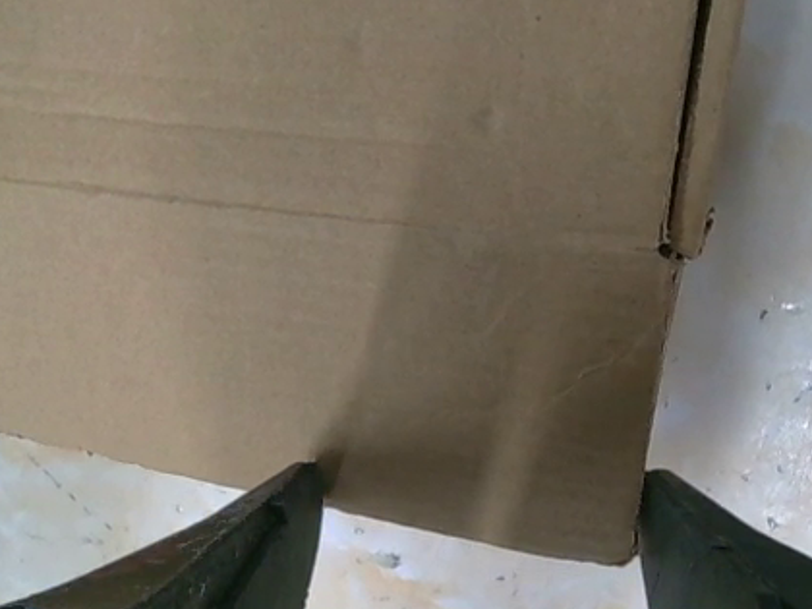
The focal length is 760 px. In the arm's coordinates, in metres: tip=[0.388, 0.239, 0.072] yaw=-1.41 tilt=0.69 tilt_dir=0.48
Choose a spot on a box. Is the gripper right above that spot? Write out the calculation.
Box: at (242, 200)
Going straight down, the gripper lands at: (470, 491)
Gap right in the image ~ -0.039 m
Gap up in the image ~ 0.056 m
Image right, in the arm's axes = (cos(yaw), sin(yaw)) = (cos(-1.41), sin(-1.41)) = (0.160, -0.987)
Image up, in the arm's axes = (-sin(yaw), cos(yaw)) = (0.987, 0.160)
Move = gap right * image right + gap up * image up = -0.039 * (0.160, -0.987) + 0.056 * (0.987, 0.160) = (0.049, 0.047) m
New position = tip + move = (0.388, 0.239) + (0.049, 0.047) = (0.437, 0.286) m
Distance to move = sqrt(0.049**2 + 0.047**2) = 0.068 m
Lined up (within 0.02 m)? 0.068 >= 0.02, so no
